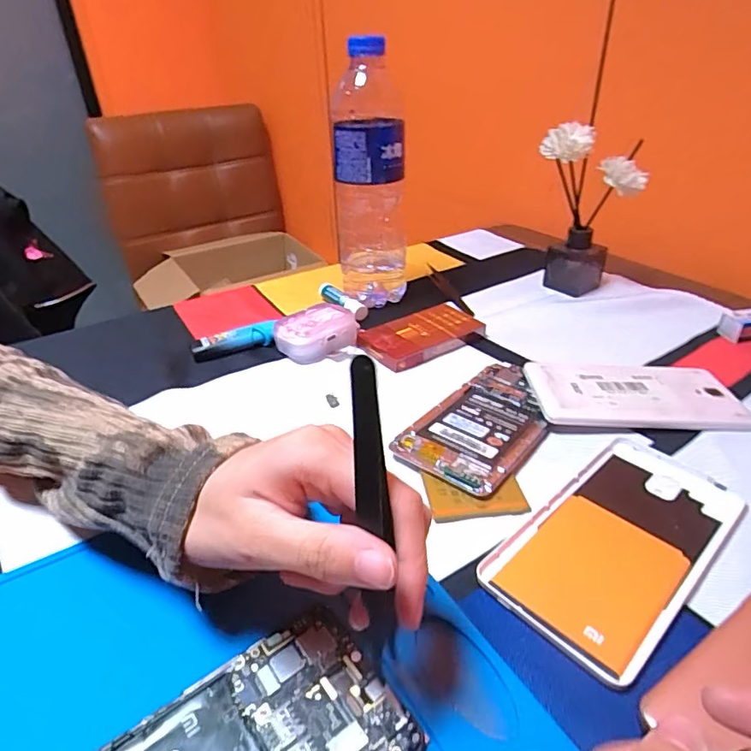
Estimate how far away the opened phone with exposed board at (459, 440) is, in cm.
35.1
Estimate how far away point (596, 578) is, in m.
0.271
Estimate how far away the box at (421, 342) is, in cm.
45.3
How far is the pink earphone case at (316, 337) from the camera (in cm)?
44.4
